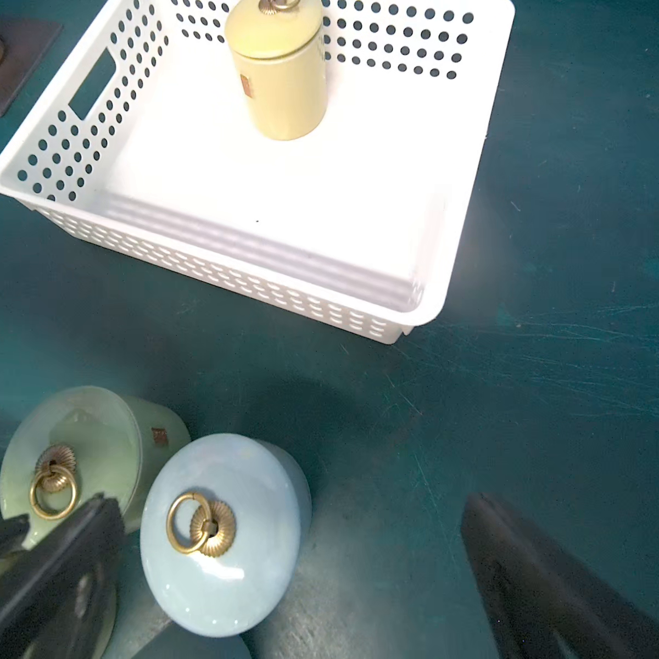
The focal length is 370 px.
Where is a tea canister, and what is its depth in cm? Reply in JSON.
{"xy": [272, 28], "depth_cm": 28.7}
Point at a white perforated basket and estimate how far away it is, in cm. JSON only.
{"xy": [319, 223], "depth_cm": 33.1}
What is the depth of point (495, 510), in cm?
8.6
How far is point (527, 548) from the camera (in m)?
0.074
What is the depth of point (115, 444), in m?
0.200
